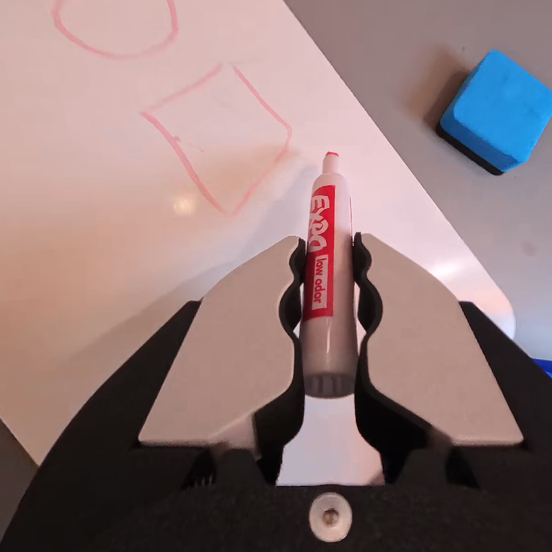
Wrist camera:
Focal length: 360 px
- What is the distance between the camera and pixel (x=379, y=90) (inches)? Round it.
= 8
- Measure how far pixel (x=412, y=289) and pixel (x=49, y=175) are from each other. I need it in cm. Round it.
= 18
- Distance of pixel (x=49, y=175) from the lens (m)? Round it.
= 0.19
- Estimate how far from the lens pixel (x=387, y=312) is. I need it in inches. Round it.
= 3
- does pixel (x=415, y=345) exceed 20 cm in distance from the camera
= No
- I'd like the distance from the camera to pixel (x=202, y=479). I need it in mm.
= 66
